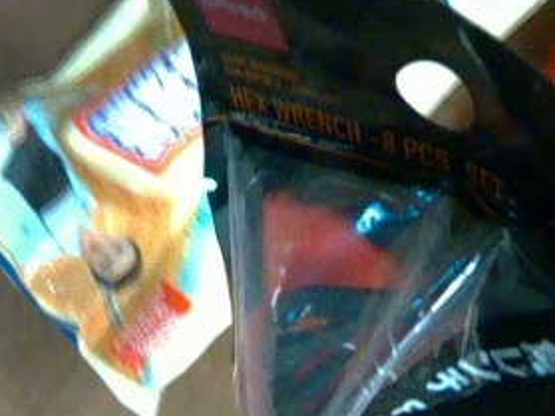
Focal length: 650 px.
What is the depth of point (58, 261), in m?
0.213
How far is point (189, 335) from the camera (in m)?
0.217
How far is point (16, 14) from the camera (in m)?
0.258
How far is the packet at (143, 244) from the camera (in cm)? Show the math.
True size: about 10.3 cm
Edges: (42, 80), (207, 346)
Size in the image = sqrt((207 - 42)^2 + (346 - 80)^2) = 313 px
Distance from the camera = focal length * true size / size in the image = 650 * 10.3 / 313 = 21.4 cm
